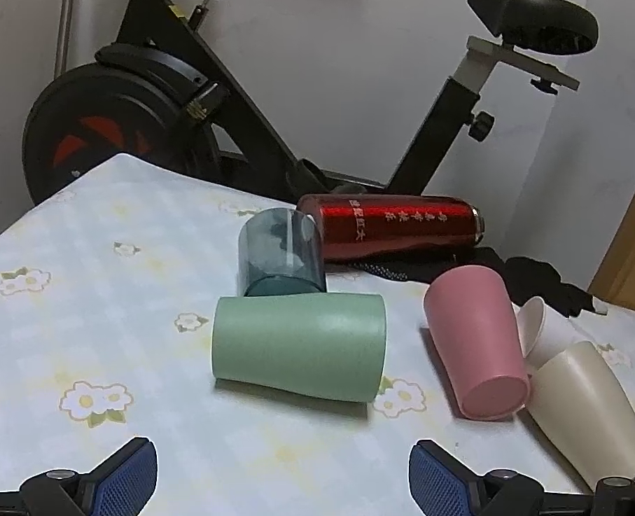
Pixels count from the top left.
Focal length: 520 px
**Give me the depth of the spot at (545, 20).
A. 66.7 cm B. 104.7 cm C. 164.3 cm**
A. 66.7 cm

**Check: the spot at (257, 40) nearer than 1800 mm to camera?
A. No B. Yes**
B. Yes

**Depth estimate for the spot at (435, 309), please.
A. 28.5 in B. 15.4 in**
B. 15.4 in

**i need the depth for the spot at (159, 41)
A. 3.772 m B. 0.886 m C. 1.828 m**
B. 0.886 m

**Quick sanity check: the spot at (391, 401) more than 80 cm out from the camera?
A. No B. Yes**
A. No

